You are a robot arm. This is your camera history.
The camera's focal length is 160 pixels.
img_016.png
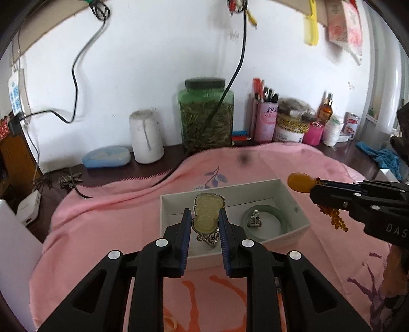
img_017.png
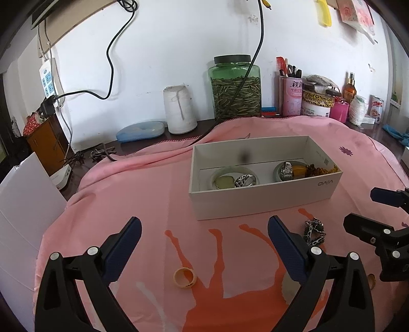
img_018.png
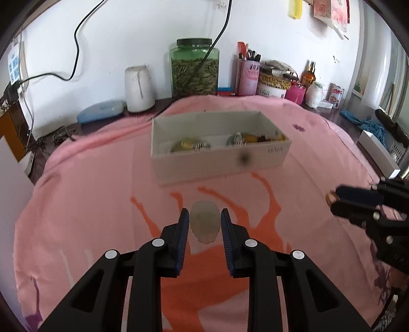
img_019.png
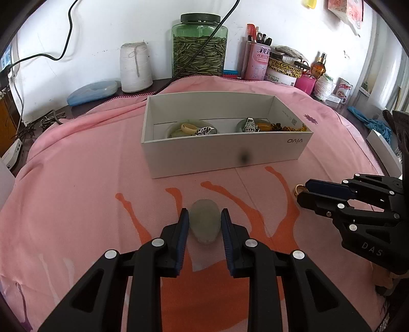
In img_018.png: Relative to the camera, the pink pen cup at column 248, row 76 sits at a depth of 0.360 metres.
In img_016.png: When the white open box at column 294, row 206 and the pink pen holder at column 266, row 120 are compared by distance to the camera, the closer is the white open box.
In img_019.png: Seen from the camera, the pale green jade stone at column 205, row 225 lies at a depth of 0.123 metres.
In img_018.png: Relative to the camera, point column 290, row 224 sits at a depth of 0.156 metres.
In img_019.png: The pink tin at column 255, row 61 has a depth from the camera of 0.304 metres.
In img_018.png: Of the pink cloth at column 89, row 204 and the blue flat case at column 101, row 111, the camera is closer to the pink cloth.
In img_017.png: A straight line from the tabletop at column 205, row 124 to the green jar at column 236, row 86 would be 0.137 metres long.
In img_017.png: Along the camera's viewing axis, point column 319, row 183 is 0.144 metres out.
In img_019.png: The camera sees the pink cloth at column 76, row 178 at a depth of 0.139 metres.
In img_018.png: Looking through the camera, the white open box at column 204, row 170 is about 0.190 metres away.
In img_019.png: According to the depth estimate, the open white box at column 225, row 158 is 0.150 metres from the camera.
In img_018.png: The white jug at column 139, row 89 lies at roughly 0.305 metres from the camera.
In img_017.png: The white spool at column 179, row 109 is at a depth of 0.334 metres.
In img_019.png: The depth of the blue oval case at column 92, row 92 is 0.262 metres.
